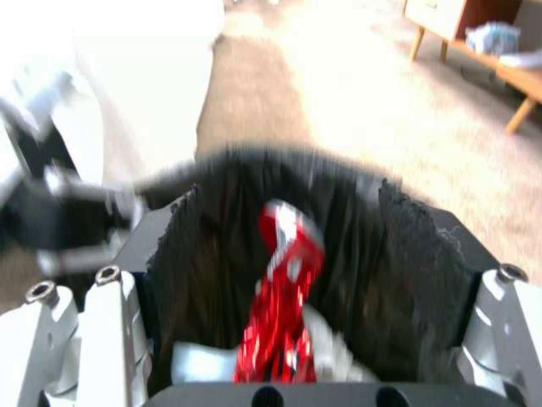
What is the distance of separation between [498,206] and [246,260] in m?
0.917

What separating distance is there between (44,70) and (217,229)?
13.4 centimetres

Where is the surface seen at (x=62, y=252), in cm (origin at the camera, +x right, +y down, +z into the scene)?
(-11.0, 1.9, 14.5)

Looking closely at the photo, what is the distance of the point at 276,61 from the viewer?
157.8 cm

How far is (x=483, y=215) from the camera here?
2.630 feet

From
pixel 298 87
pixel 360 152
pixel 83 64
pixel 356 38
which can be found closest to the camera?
pixel 83 64

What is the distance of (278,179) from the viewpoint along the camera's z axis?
0.225 meters

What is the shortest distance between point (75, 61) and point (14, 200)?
0.308m

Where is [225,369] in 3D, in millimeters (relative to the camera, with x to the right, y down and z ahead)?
(-35, 95, 210)

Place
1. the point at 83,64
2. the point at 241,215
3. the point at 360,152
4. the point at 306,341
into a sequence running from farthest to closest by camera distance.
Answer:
the point at 360,152 → the point at 83,64 → the point at 241,215 → the point at 306,341

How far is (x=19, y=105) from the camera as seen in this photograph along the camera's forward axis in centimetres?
14.8

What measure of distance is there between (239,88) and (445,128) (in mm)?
906

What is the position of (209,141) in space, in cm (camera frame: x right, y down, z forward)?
(-22.4, -17.1, 99.4)

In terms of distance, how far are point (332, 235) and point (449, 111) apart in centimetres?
130.6

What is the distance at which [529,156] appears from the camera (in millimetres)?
1009

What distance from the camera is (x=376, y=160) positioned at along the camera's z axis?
3.181ft

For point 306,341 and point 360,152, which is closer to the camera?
point 306,341

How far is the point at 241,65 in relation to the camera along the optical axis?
151.2 centimetres

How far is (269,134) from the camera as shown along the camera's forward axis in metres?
1.047

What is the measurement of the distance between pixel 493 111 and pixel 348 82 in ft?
2.157

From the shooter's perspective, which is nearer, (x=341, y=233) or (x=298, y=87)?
(x=341, y=233)

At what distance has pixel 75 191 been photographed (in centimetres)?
14.8

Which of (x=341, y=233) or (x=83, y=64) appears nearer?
(x=341, y=233)
